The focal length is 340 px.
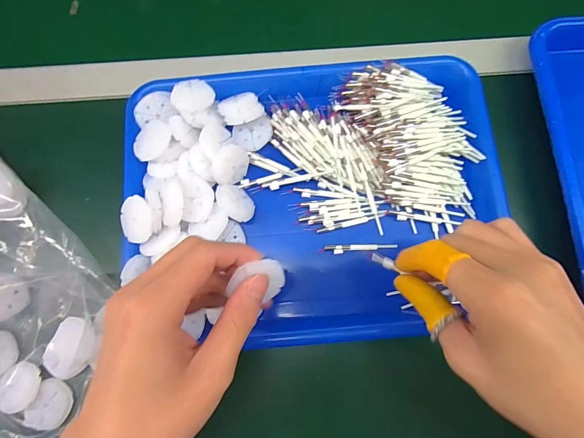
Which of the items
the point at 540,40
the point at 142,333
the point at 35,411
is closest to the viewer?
the point at 142,333

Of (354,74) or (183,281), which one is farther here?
(354,74)

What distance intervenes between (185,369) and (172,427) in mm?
28

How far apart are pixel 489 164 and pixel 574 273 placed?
0.115 meters

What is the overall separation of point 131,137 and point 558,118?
1.268ft

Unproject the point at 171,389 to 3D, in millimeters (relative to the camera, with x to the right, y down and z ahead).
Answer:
(-61, 87, 172)

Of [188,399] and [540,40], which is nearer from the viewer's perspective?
[188,399]

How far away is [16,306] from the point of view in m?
0.304

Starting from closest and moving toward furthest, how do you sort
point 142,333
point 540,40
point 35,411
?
point 142,333 → point 35,411 → point 540,40

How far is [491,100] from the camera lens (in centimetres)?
35.9

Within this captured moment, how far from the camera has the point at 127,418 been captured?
0.167 metres

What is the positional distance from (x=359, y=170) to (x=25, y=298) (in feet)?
1.062

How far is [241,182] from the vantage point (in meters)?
0.318

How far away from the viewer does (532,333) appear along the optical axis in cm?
15.6

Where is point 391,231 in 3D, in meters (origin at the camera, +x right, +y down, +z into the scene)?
(0.092, 0.011, 0.309)

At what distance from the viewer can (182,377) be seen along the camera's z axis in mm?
177

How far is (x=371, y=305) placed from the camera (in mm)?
282

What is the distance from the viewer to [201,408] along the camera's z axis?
0.184m

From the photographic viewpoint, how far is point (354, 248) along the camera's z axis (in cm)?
30.4

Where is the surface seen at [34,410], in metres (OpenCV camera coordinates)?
(-0.215, 0.159, 0.284)

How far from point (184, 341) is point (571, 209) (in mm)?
320

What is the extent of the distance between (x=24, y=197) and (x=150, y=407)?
263mm
